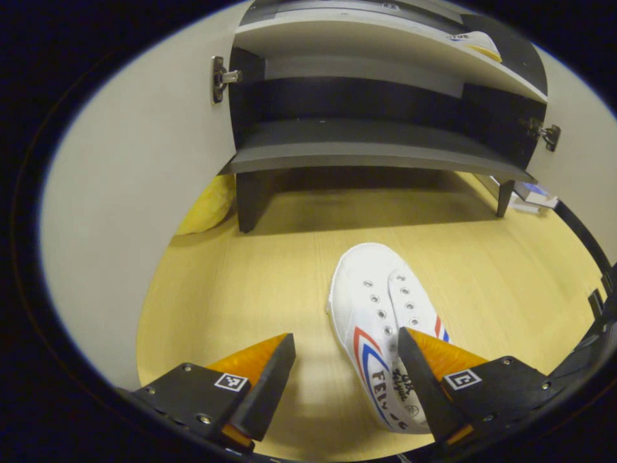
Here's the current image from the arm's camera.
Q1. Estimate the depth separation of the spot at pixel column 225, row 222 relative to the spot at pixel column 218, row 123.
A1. 13.9 centimeters.

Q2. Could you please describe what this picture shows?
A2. A wide-angle view shows a gripper with orange and black fingers near a white sneaker with red and blue stripes, in front of an open dark-and-white shoe cabinet on a pale wood-look surface.

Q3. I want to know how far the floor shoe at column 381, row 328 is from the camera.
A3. 12.7 centimeters.

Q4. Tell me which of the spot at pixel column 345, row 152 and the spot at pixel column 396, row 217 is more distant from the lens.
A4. The spot at pixel column 396, row 217.

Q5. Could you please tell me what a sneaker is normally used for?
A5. It is worn on the foot for walking or sports.

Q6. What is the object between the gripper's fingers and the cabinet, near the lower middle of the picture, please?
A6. A white lace-up style sneaker

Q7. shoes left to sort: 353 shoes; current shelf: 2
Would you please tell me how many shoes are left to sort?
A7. There are 353 shoes left to sort.

